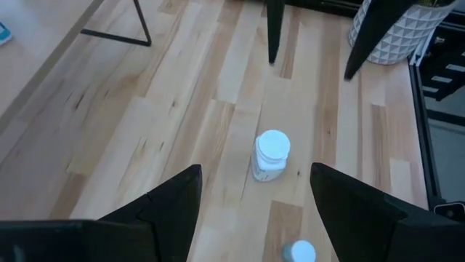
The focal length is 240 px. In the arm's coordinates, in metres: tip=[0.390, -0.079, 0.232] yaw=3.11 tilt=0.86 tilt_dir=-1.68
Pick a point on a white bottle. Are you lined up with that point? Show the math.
White bottle: at (272, 148)
Spot straight below the gripper: (227, 233)
Error right in the picture ≈ 0.048 m
Error up in the picture ≈ 0.088 m
Picture right, in the arm's axes = (cos(yaw), sin(yaw)) = (cos(3.11), sin(3.11)) = (-1.000, 0.032)
Picture up, in the arm's axes = (-sin(yaw), cos(yaw)) = (-0.032, -1.000)
Move = error right × picture right + error up × picture up = 0.048 × (-1.000, 0.032) + 0.088 × (-0.032, -1.000) = (-0.051, -0.086) m
Target = tip + move = (0.390, -0.079) + (-0.051, -0.086) = (0.339, -0.165) m
Length of the move = √((-0.051)² + (-0.086)²) = 0.100 m
Lined up (within 0.02 m)? 0.100 ≥ 0.02, so no
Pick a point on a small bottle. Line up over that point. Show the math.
Small bottle: at (299, 252)
Spot straight below the gripper: (227, 233)
Error right in the picture ≈ 0.076 m
Error up in the picture ≈ -0.026 m
Picture right, in the arm's axes = (cos(yaw), sin(yaw)) = (cos(3.11), sin(3.11)) = (-1.000, 0.032)
Picture up, in the arm's axes = (-sin(yaw), cos(yaw)) = (-0.032, -1.000)
Move = error right × picture right + error up × picture up = 0.076 × (-1.000, 0.032) + (-0.026) × (-0.032, -1.000) = (-0.075, 0.028) m
Target = tip + move = (0.390, -0.079) + (-0.075, 0.028) = (0.315, -0.051) m
Length of the move = √((-0.075)² + 0.028²) = 0.080 m
Lined up before the move (within 0.02 m)? 0.080 ≥ 0.02, so no
